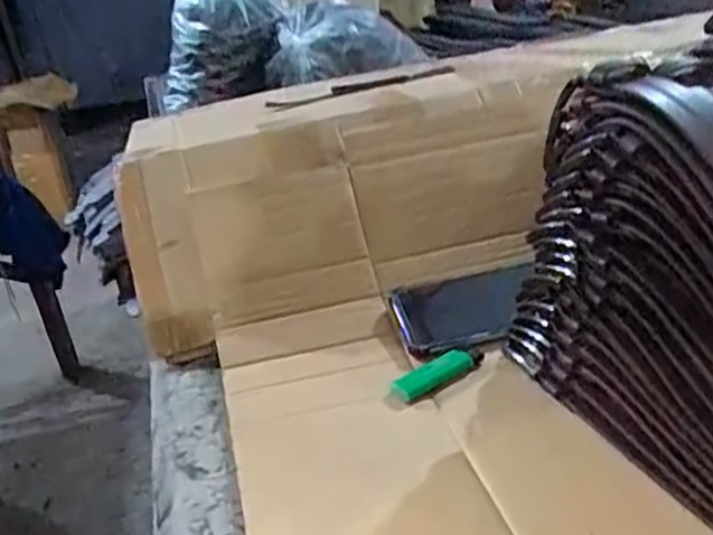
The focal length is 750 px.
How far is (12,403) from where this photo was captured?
213.8cm

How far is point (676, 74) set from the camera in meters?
0.500

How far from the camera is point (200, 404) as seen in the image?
23.94 inches

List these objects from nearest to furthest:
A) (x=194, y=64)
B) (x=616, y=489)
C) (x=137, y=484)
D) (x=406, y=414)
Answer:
(x=616, y=489) → (x=406, y=414) → (x=194, y=64) → (x=137, y=484)

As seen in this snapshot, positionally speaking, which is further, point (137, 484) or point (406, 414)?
point (137, 484)

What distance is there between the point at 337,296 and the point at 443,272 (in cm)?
10.0

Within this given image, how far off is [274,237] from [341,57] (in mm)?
672

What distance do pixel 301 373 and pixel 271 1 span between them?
99.3 centimetres

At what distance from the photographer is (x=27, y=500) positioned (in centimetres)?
183.2

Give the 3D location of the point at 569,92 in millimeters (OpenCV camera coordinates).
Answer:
(148, -122, 521)

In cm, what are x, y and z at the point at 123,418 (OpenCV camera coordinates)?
(-64.1, 41.5, 208.0)

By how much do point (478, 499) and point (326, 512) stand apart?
95mm

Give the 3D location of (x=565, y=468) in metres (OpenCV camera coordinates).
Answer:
(0.131, 0.126, 0.469)

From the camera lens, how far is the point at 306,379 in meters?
0.611

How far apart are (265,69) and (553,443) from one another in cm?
101.1

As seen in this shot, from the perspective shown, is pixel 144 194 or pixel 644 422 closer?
pixel 644 422

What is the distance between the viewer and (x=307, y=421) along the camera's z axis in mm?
555

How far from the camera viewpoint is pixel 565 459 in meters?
0.476

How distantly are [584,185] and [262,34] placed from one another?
1058mm

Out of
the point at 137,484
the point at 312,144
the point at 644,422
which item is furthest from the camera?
the point at 137,484

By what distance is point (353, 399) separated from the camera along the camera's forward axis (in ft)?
1.892

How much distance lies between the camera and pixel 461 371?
1.943 feet

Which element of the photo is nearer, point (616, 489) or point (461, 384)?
point (616, 489)
